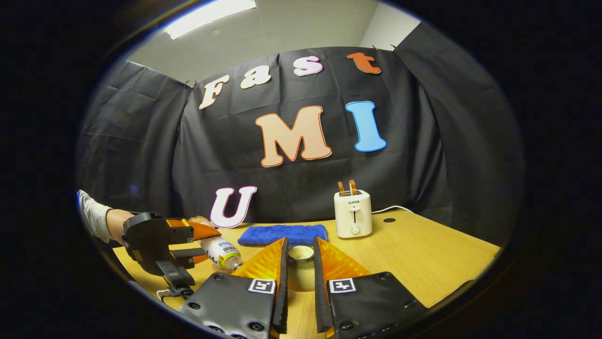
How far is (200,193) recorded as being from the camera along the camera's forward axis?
0.876 meters

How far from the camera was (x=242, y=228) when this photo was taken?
2.350ft

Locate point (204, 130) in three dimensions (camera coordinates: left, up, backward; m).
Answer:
(0.729, 0.363, -0.920)

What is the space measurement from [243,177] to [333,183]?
505 mm

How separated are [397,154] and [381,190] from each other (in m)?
0.227

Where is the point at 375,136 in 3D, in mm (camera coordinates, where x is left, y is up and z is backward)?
(-382, 219, -710)

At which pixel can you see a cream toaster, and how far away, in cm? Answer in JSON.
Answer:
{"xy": [352, 214], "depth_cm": 46.3}

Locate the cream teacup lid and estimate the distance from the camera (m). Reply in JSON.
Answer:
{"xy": [301, 254], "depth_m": 0.122}

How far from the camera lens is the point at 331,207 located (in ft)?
2.464

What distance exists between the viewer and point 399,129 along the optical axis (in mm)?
667

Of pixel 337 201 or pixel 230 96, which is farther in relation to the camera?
pixel 230 96

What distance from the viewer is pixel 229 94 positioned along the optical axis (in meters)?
0.931

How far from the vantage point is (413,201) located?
624 mm

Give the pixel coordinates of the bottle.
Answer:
[220, 249]

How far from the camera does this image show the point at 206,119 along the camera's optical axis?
0.935 meters

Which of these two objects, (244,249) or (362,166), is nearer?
(244,249)

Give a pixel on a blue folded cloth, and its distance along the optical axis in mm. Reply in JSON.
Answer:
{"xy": [282, 234], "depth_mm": 522}

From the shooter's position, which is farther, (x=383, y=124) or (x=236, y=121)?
(x=236, y=121)

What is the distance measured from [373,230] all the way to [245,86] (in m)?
1.280

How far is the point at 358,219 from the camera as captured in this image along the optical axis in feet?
1.502

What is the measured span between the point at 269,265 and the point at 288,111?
88.7 cm
